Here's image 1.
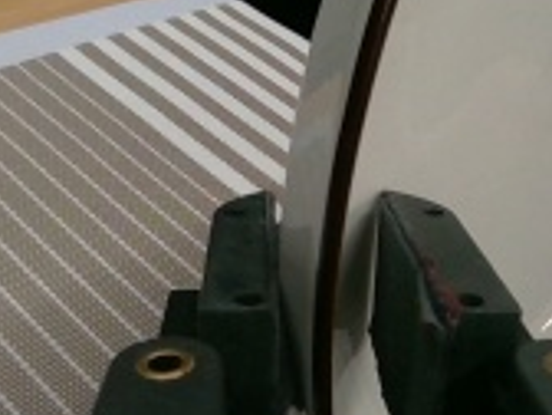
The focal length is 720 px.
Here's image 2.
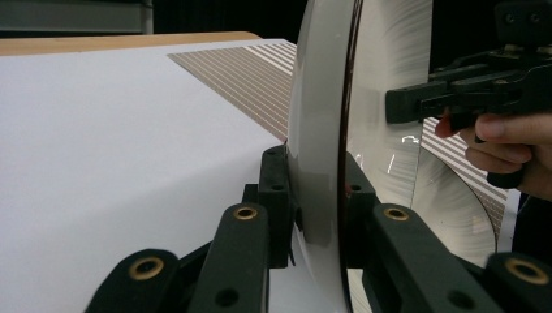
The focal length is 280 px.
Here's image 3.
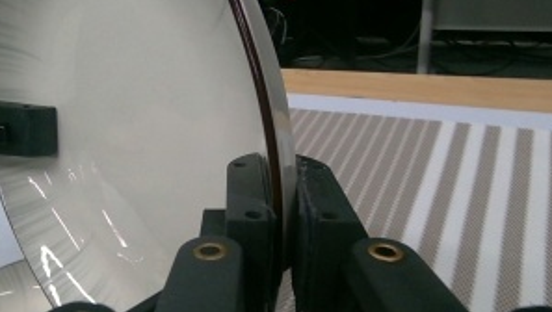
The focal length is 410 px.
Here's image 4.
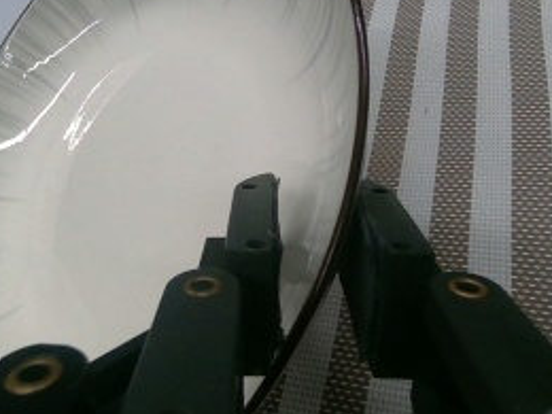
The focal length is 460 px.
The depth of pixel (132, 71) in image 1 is 381 millimeters.
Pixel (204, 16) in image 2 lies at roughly 1418 millimeters from the camera.
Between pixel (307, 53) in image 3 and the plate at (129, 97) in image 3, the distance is 1871 millimeters.
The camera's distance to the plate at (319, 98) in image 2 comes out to 72 millimeters.
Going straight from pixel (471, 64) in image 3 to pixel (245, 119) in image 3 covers 1895 millimeters.
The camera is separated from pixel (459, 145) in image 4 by 154 millimeters.
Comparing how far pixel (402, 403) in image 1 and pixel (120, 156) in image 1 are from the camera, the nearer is pixel (402, 403) in image 1.
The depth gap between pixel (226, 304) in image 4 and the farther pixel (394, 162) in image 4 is 94 millimeters.
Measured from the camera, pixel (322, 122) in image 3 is 404 millimeters away.
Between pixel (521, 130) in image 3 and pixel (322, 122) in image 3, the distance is 165 millimeters.
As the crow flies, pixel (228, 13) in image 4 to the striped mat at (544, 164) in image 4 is 108 millimeters.
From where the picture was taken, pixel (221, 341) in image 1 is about 78 millimeters away.
